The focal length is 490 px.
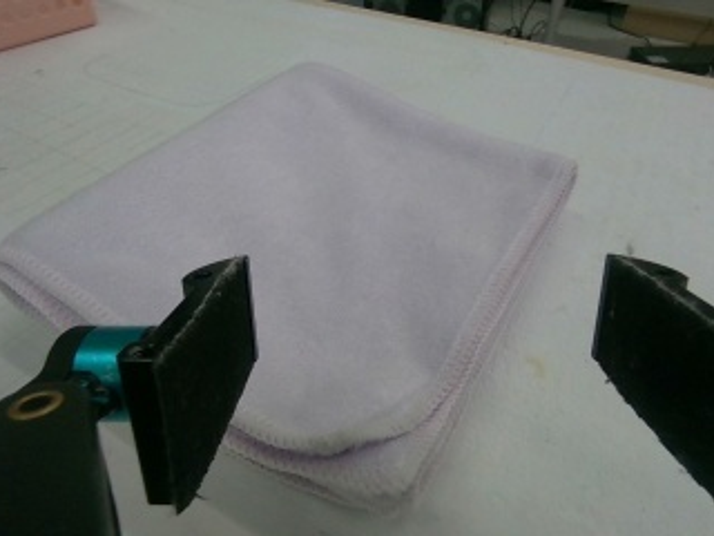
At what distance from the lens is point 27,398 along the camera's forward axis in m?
0.066

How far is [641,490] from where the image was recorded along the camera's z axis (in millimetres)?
150

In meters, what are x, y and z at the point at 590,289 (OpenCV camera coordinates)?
(0.104, 0.009, 0.212)

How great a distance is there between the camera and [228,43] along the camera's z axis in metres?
0.424

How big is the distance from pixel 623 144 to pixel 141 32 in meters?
0.417

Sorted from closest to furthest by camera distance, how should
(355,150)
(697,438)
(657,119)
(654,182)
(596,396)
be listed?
1. (697,438)
2. (596,396)
3. (355,150)
4. (654,182)
5. (657,119)

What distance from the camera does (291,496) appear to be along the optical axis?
0.153m

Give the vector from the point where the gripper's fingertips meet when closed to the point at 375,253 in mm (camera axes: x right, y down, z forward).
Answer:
(-5, -12, 85)

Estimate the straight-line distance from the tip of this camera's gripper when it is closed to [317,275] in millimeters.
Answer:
84

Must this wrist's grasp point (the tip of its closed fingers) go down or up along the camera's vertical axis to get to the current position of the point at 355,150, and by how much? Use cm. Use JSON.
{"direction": "up", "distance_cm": 6.4}

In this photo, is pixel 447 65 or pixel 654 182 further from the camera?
pixel 447 65

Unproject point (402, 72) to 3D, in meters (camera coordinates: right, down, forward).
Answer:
(0.036, -0.151, 0.374)

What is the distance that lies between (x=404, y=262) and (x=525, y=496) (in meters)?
0.092

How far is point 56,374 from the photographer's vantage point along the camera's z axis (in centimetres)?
7.6

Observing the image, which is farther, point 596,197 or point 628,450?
point 596,197

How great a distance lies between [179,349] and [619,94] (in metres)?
0.375

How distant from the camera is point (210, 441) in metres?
0.083

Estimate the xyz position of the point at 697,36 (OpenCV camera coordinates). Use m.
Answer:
(1.388, -0.942, 1.910)

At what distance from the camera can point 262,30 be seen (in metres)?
0.447

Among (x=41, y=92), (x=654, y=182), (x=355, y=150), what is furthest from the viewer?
(x=41, y=92)

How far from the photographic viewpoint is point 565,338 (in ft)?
0.633

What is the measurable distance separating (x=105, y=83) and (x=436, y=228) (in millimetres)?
302

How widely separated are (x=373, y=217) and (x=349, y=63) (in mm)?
228

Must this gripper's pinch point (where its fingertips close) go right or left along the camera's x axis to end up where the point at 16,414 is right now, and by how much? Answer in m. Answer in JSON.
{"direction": "left", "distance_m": 0.056}

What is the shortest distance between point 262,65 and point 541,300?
294 mm

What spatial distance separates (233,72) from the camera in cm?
38.1
